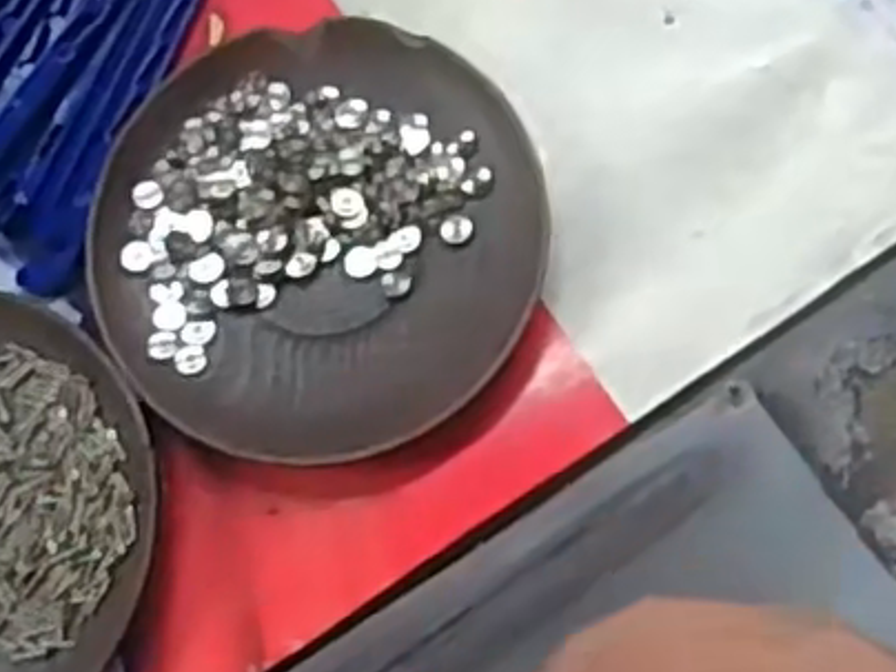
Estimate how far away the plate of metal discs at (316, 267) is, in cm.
33.4
